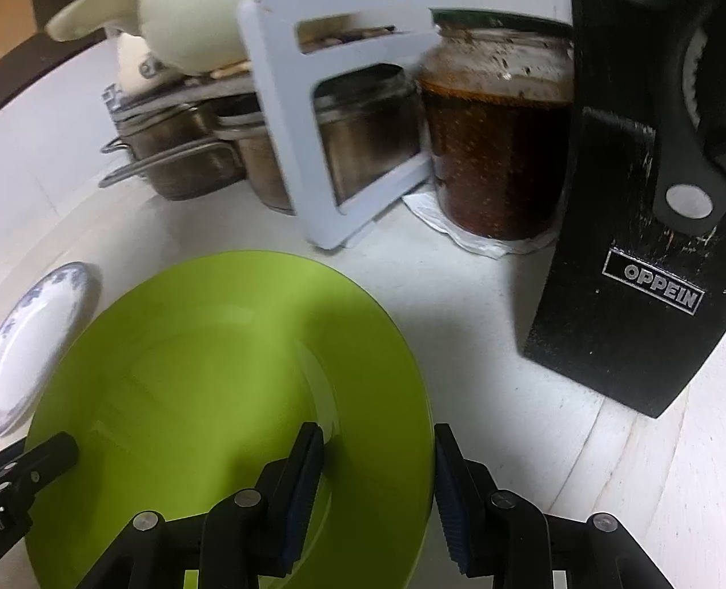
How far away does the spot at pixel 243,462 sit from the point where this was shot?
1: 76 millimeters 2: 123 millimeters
2
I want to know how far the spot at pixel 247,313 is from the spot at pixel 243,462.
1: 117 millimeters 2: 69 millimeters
2
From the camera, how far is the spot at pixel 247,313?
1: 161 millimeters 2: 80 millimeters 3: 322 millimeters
1
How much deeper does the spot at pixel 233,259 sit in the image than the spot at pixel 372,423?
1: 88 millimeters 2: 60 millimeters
2
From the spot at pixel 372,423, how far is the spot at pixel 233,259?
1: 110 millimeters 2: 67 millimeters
1
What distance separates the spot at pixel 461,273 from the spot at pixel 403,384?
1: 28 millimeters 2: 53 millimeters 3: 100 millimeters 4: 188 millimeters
3
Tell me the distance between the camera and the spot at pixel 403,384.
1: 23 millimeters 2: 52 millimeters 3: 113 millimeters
3
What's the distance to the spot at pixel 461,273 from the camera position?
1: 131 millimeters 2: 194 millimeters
2
